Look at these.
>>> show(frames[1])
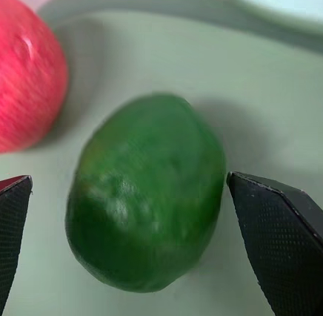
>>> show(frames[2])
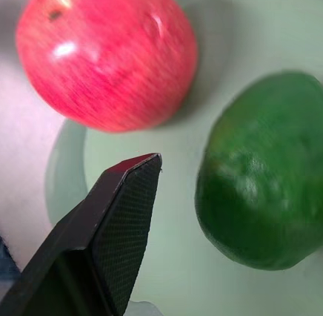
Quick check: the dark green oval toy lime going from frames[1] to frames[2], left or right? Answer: right
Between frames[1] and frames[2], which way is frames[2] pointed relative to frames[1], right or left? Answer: left
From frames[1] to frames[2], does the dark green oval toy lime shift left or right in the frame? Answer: right
